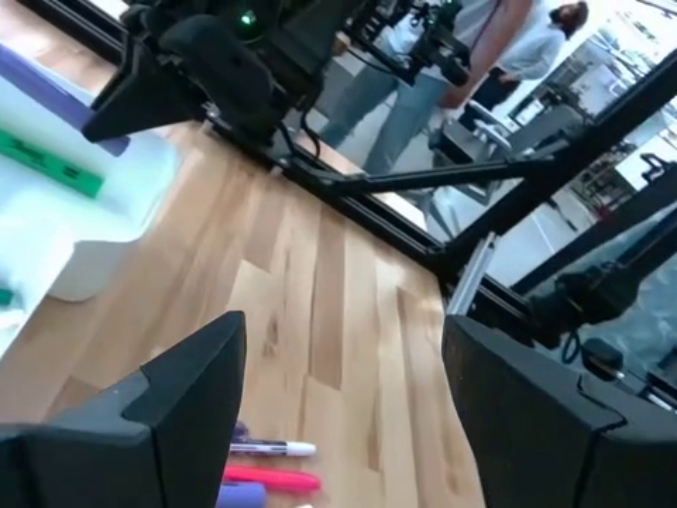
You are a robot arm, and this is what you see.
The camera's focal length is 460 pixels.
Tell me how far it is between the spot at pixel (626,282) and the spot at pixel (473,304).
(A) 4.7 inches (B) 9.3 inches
(B) 9.3 inches
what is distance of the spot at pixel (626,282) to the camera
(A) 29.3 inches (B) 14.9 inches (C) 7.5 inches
(A) 29.3 inches
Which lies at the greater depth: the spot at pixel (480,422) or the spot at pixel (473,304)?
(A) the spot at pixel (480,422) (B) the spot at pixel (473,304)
(B) the spot at pixel (473,304)
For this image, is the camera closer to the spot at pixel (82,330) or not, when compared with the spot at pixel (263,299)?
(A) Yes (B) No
(A) Yes
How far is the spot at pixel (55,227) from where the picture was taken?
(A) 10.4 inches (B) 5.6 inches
(A) 10.4 inches
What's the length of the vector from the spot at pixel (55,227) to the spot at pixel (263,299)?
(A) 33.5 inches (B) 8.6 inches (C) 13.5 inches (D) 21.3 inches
(B) 8.6 inches
